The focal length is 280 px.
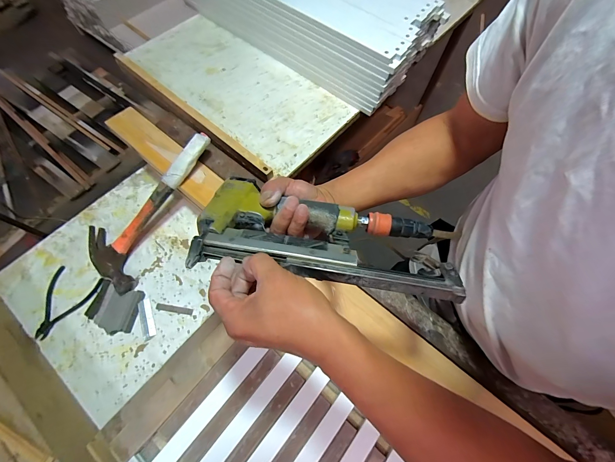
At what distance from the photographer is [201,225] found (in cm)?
29.1

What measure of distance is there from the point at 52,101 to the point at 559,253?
2.179m

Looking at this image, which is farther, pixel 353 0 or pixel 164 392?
pixel 353 0

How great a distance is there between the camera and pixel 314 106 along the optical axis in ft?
2.183

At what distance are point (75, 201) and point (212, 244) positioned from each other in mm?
1419

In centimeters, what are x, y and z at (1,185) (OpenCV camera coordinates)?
(-152.9, -22.5, 139.0)

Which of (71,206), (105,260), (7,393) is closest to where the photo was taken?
(7,393)

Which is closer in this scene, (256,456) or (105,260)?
(256,456)

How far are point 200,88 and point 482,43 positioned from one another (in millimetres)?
611

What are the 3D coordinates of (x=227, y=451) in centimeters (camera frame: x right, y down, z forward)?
(-10.4, 28.6, 36.2)

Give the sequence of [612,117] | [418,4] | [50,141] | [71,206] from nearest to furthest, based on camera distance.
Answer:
1. [612,117]
2. [418,4]
3. [71,206]
4. [50,141]

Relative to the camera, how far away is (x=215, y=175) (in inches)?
20.01

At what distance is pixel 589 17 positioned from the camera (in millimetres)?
177

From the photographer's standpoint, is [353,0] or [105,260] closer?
[105,260]

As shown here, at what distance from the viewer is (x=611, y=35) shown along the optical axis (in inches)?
6.56

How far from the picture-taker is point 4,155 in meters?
1.401

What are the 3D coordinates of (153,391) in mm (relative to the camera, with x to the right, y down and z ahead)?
(-214, 223, 388)

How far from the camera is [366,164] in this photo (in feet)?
1.278

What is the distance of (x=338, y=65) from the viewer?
62.3cm

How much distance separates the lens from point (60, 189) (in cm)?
131.3

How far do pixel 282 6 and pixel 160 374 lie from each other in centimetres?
74.4

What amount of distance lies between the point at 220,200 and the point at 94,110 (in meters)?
1.707

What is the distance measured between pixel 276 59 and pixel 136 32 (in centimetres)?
154.8
